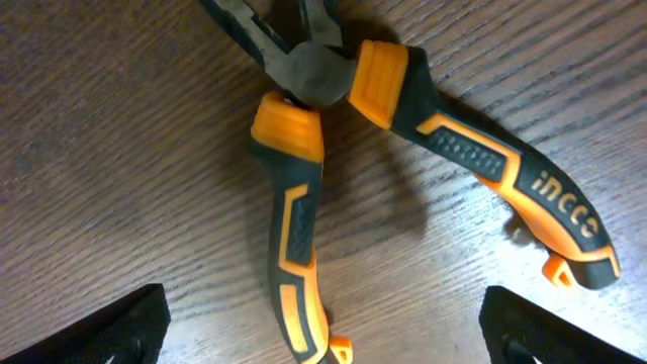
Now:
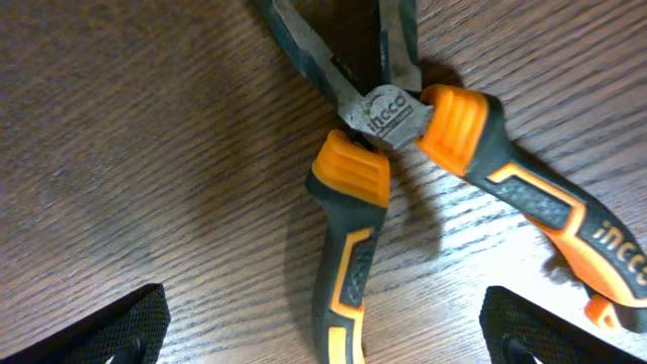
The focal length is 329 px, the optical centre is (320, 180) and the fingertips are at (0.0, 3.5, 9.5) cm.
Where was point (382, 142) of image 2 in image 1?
[313, 99]
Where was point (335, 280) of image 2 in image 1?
[280, 238]
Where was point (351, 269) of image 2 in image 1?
[293, 226]
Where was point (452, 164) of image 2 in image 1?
[378, 116]
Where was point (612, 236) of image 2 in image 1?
[550, 187]
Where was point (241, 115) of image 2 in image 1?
[188, 84]
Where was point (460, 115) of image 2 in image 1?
[379, 66]
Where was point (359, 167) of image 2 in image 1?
[289, 123]
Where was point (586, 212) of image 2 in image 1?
[521, 163]
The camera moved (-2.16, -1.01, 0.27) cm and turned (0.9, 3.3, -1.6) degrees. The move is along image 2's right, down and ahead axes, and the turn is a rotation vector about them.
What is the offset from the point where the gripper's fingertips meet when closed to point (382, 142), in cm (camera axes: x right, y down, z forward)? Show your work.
Match in image 1: (313, 99)
Lens distortion: small
Without the rotation = (313, 99) rotated by (-0.9, -3.3, 1.6) degrees = (296, 104)
Disparity in x = 296 − 382 = -86 px
Pixels from centre = 296 − 320 = -24 px
Depth = (focal length × move right − pixels from centre × move ahead) / disparity = (329 × (-2.16) − (-24) × 0.27) / (-86) = (-710.64 − (-6.48)) / (-86) = -704.16 / (-86) = 8.2 cm
Right of the camera = (x − centre x) × depth / focal length = (382 − 320) × 8.2 / 329 = 1.5 cm
Down from the camera = (y − centre y) × depth / focal length = (142 − 180) × 8.2 / 329 = -0.9 cm
Offset = (right, down, depth) − fingertips = (1.5, -0.9, 8.2) − (0.0, 3.5, 9.5) = (1.5, -4.4, -1.3) cm
Would closing now pinch that exact spot? no
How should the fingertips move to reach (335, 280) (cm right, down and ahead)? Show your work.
Match in image 1: (280, 238)
Lens distortion: small
Without the rotation = (280, 238) rotated by (-0.9, -3.3, 1.6) degrees = (259, 242)
Disparity in x = 259 − 335 = -76 px
Pixels from centre = 259 − 320 = -61 px
Depth = (focal length × move right − pixels from centre × move ahead) / disparity = (329 × (-2.16) − (-61) × 0.27) / (-76) = (-710.64 − (-16.47)) / (-76) = -694.17 / (-76) = 9.1 cm
Right of the camera = (x − centre x) × depth / focal length = (335 − 320) × 9.1 / 329 = 0.4 cm
Down from the camera = (y − centre y) × depth / focal length = (280 − 180) × 9.1 / 329 = 2.8 cm
Offset = (right, down, depth) − fingertips = (0.4, 2.8, 9.1) − (0.0, 3.5, 9.5) = (0.4, -0.7, -0.4) cm
Would closing now pinch that exact spot? yes
